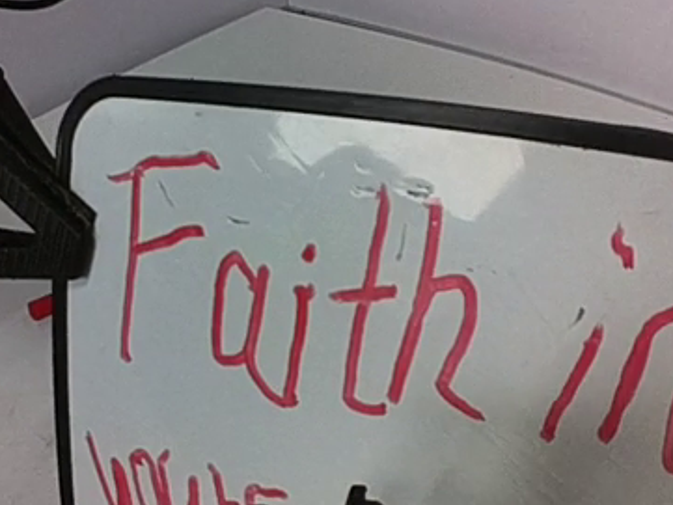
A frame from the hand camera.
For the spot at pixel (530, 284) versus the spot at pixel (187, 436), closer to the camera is the spot at pixel (530, 284).
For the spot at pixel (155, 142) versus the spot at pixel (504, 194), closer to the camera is the spot at pixel (504, 194).
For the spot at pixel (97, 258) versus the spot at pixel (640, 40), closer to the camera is the spot at pixel (97, 258).
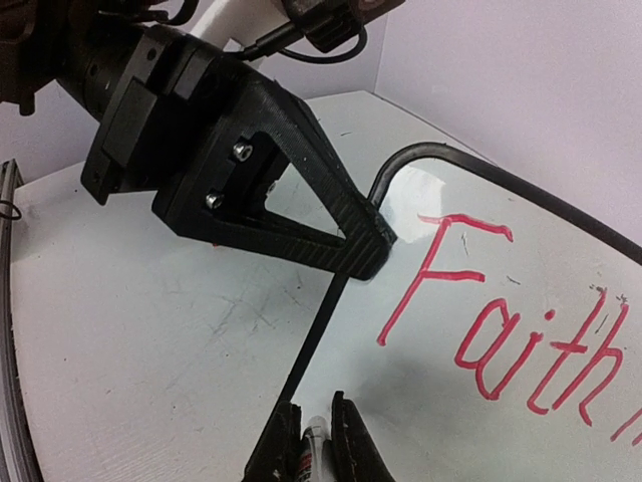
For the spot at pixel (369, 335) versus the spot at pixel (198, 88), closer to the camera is the spot at pixel (198, 88).
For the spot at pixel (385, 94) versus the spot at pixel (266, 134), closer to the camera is the spot at pixel (266, 134).
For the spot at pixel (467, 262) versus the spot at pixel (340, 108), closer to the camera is the spot at pixel (467, 262).
